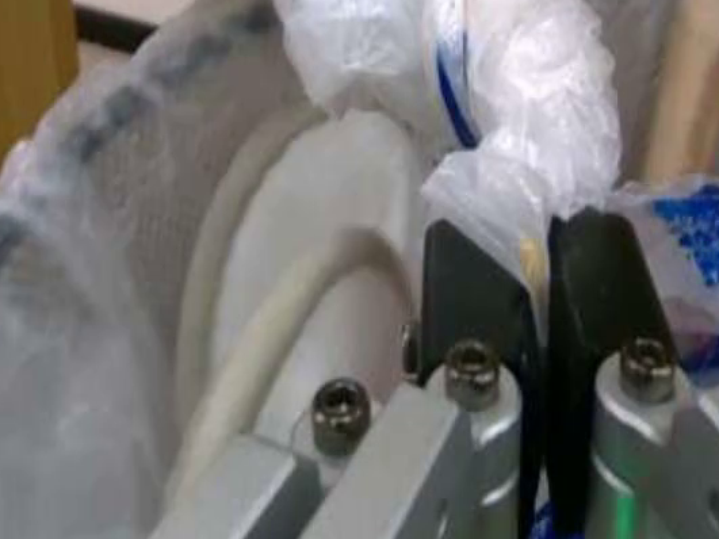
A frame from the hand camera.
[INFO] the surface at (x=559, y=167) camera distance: 11.5 centimeters.
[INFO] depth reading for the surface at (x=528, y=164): 11.6 centimeters.
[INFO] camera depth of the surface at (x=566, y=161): 11.5 centimeters.
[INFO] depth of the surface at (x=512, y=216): 11.5 centimeters.
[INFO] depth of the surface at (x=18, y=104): 82.9 centimeters.
